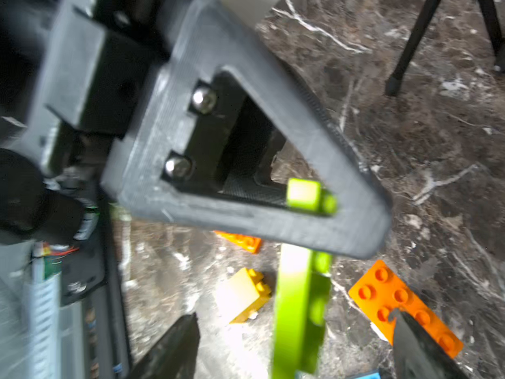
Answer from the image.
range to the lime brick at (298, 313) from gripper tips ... 1.3 centimeters
